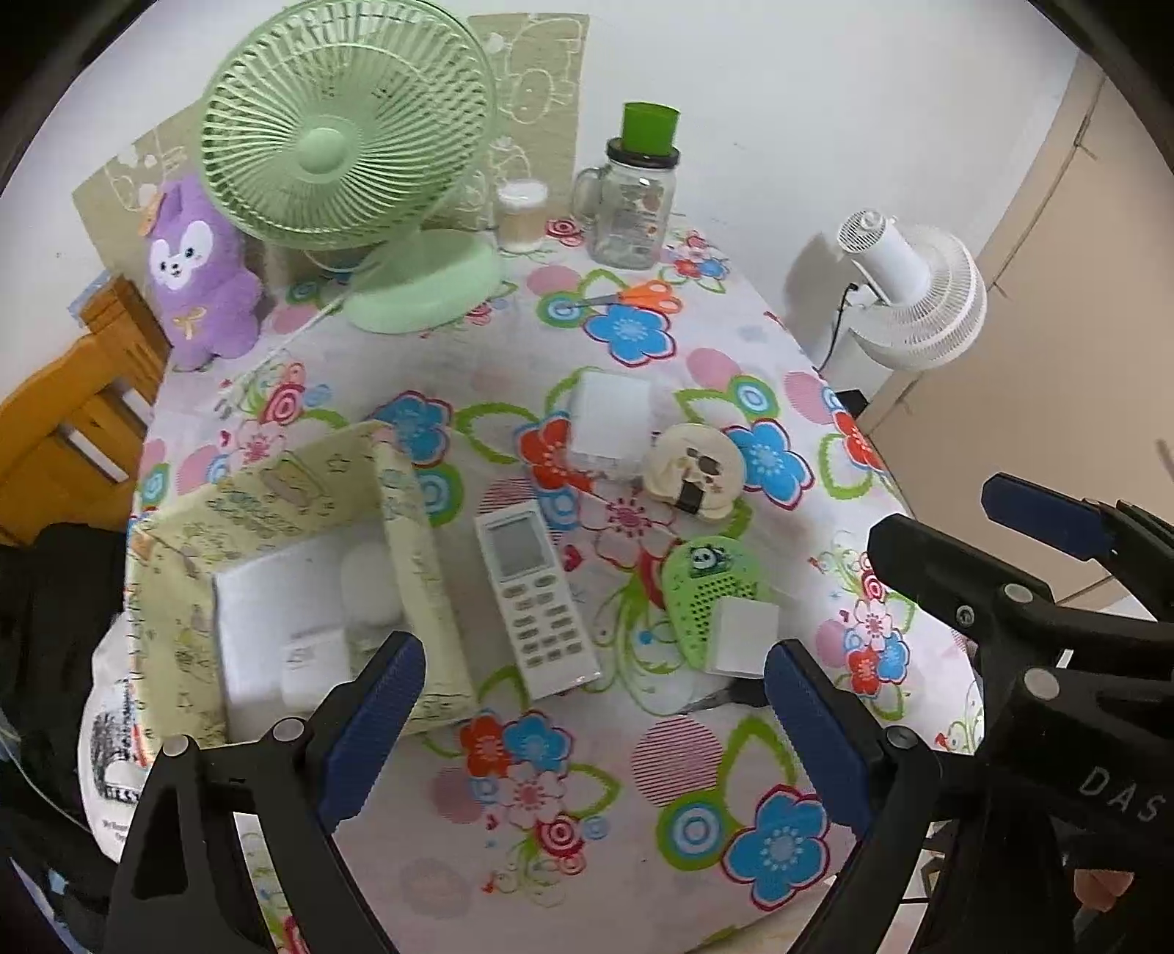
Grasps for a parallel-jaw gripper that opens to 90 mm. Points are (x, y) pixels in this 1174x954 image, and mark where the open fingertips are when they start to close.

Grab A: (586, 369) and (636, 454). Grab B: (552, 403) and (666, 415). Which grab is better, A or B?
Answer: B

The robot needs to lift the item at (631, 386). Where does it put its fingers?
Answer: [[555, 428], [659, 440]]

